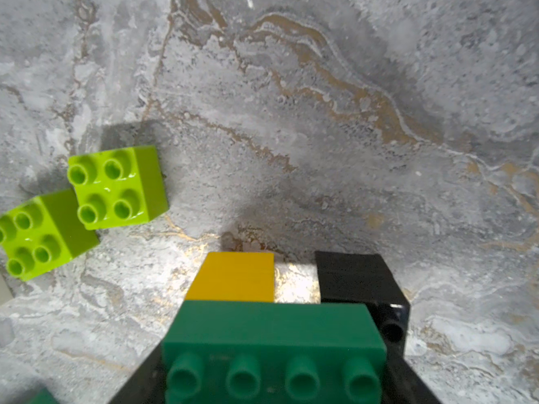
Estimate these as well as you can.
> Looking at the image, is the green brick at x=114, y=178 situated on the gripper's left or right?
left
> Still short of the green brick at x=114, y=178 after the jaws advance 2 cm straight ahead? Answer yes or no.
yes
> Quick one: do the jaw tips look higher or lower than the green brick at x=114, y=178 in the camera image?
lower
